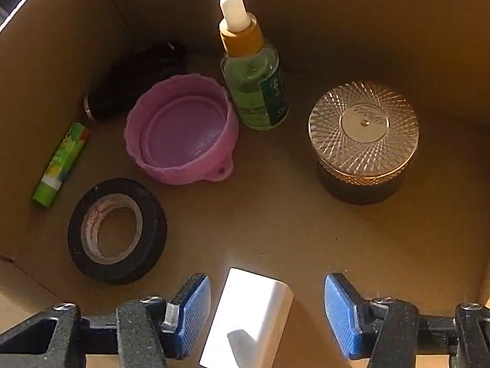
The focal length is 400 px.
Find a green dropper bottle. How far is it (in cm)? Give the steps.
Location: (252, 74)
Edge pixels: (221, 65), (278, 55)
Size in the image = sqrt((278 - 221)^2 + (65 - 55)^2) = 58 px
True size: about 3.0 cm
Depth = focal length * true size / size in the image = 400 * 3.0 / 58 = 20.7 cm
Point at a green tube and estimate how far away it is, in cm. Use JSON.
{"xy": [59, 165], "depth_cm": 24.8}
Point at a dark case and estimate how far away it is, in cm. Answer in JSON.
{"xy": [133, 74], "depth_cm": 26.2}
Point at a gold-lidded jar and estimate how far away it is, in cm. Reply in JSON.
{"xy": [361, 139], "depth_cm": 18.3}
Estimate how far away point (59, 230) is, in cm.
23.8
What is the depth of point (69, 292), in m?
0.220
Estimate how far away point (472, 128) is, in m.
0.219
